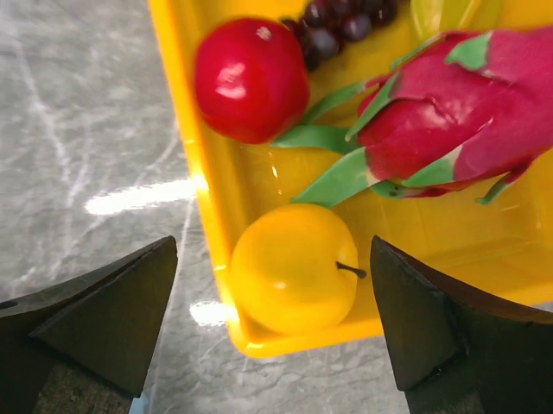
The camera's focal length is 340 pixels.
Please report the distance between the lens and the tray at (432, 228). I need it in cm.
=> Around 26.1 cm
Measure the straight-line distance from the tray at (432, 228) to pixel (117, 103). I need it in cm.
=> Around 27.6 cm
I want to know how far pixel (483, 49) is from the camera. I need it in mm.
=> Around 162 mm
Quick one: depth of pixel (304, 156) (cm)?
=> Around 26.7 cm
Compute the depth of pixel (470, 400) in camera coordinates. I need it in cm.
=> Around 7.2 cm
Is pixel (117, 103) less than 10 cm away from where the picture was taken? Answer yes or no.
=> No
